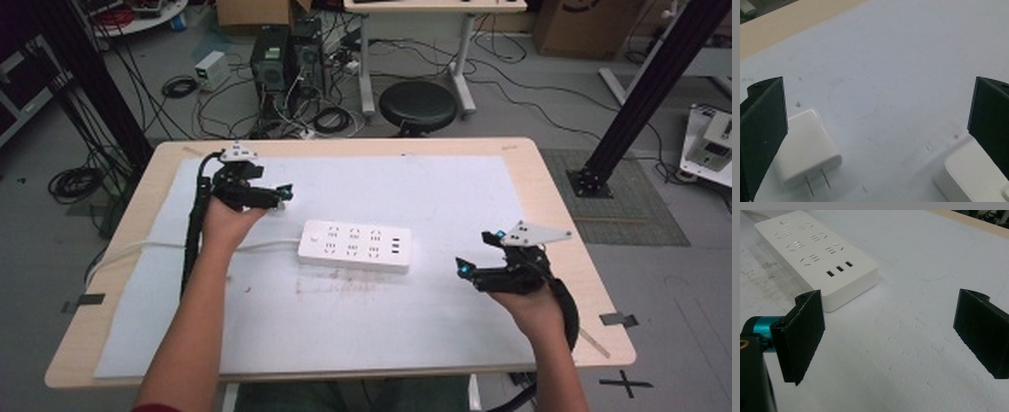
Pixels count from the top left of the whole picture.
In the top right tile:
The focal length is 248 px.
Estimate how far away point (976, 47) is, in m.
0.29
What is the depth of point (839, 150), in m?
0.20
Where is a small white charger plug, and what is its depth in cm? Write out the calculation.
Pixel: (805, 150)
Opposite edges: (777, 169), (833, 141)
Size in pixels = √((833 − 777)² + (169 − 141)²) = 63 px
Physical size ≈ 4.5 cm
Depth = focal length × physical size ÷ size in pixels = 248 × 4.5 ÷ 63 = 17.7 cm
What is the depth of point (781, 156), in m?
0.18
